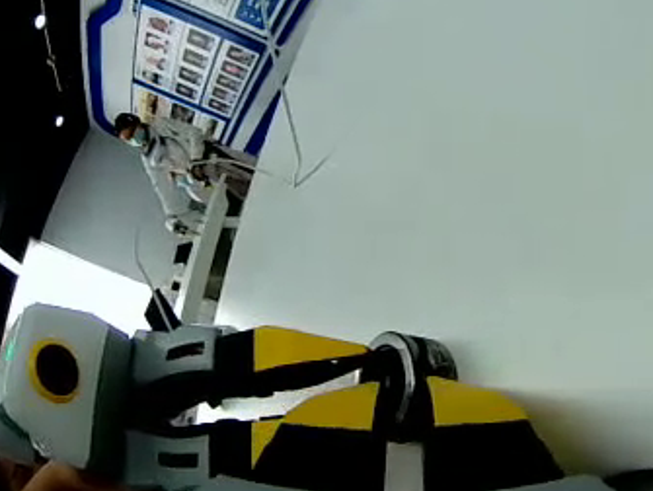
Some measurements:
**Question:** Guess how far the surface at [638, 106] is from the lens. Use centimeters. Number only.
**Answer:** 8.9

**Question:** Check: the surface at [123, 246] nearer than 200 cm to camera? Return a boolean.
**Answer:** False

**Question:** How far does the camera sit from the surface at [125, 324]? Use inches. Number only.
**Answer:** 153.9

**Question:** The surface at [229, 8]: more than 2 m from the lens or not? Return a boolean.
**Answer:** True

